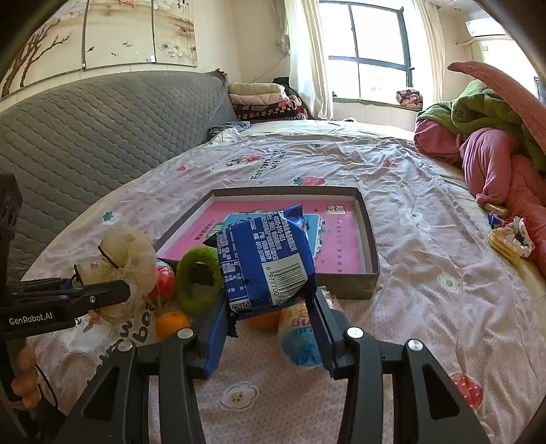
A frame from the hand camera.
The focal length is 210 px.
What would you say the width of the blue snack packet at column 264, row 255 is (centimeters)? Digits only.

4.9

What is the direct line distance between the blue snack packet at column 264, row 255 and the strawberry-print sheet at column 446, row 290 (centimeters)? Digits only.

24.0

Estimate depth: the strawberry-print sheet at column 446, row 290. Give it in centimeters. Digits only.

18.7

